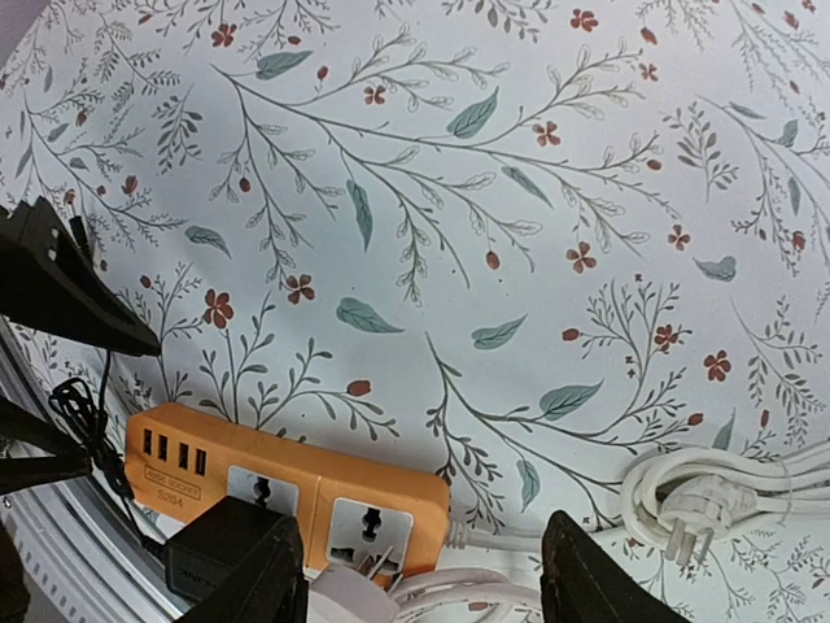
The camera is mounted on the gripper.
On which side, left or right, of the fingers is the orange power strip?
left
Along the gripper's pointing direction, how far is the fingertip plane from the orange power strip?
around 72 mm
